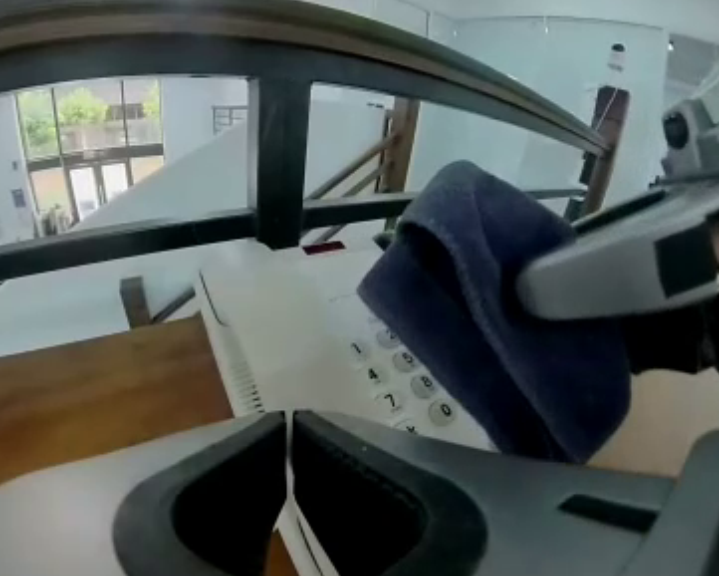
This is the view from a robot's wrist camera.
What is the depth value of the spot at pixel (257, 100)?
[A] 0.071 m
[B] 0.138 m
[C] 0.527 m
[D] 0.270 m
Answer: D
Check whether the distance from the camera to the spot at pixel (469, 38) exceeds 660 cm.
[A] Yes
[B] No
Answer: B
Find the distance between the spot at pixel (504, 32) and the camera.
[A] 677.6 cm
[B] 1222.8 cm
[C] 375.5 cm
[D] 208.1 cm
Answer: C
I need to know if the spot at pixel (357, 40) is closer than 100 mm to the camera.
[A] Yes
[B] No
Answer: B
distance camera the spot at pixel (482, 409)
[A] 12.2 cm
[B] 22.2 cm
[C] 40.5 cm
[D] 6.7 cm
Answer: A
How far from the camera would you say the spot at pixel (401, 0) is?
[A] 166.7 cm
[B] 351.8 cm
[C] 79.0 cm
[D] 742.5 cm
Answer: B
